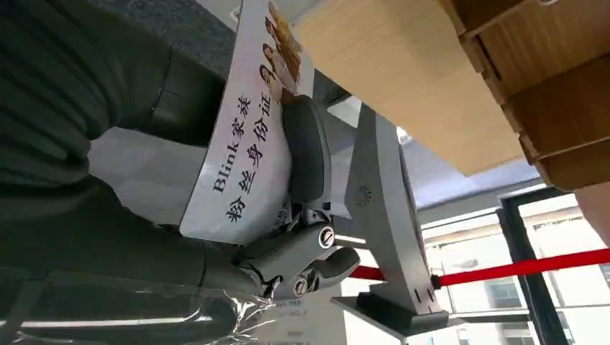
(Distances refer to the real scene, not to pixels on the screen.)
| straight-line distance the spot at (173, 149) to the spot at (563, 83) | 204.8 cm. |
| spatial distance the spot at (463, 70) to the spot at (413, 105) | 6.0 cm. |
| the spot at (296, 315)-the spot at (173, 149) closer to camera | The spot at (173, 149). |
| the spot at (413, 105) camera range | 33.9 cm. |
